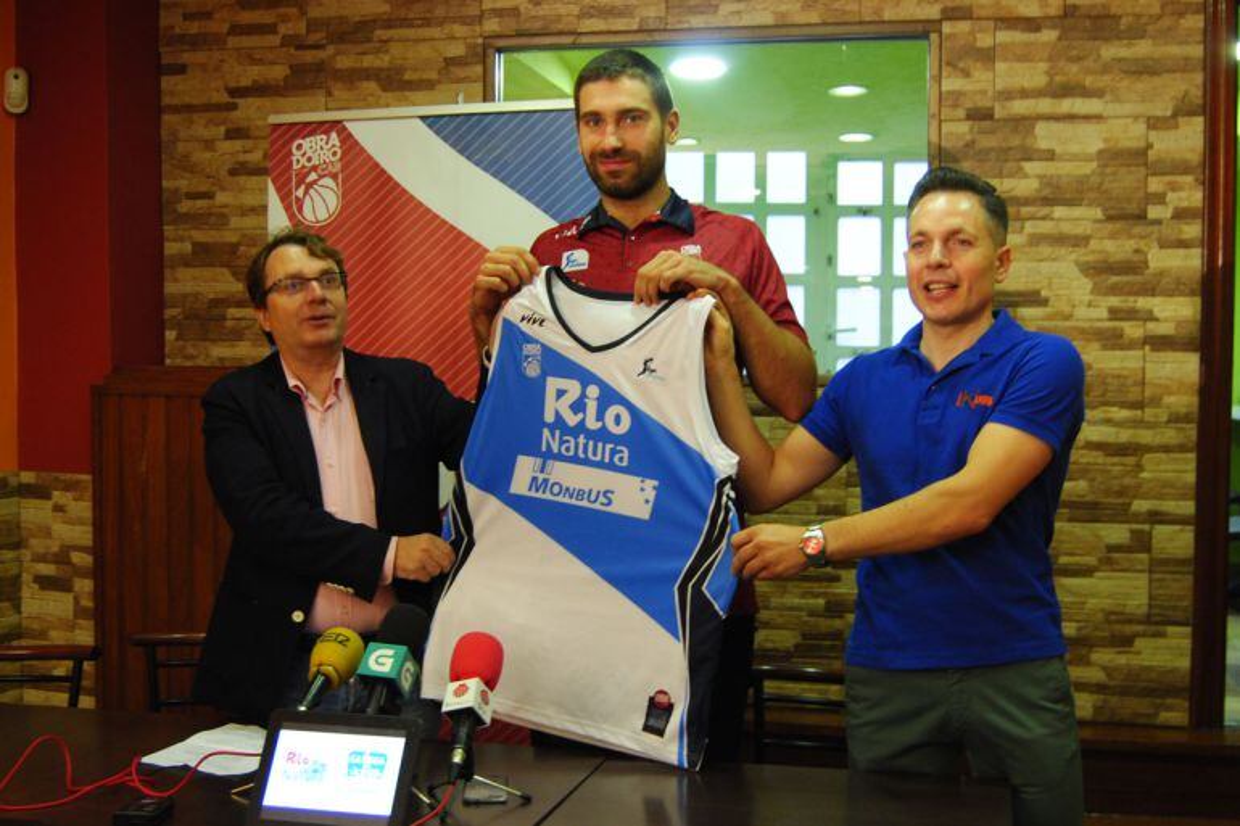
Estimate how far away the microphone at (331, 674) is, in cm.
152.8
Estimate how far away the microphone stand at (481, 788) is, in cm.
167.5
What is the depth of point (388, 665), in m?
1.537
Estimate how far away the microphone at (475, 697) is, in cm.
148.5
